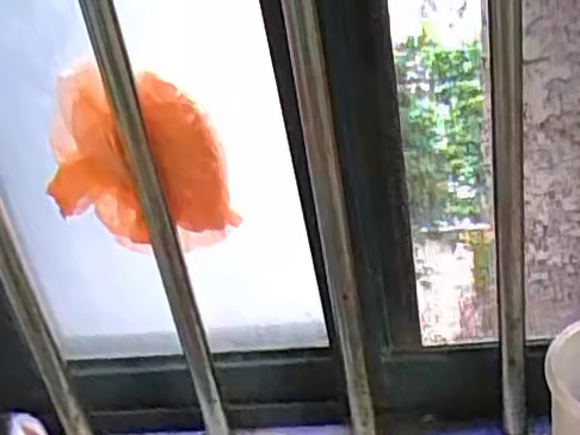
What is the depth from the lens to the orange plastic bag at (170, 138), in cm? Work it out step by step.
Edges: (46, 189), (229, 190)
Physical size across the view ~ 10.6 cm
Size in the image = sqrt((229 - 46)**2 + (190 - 189)**2) = 183 px
Focal length ~ 790 px
Depth = focal length * physical size / size in the image = 790 * 10.6 / 183 = 45.8 cm
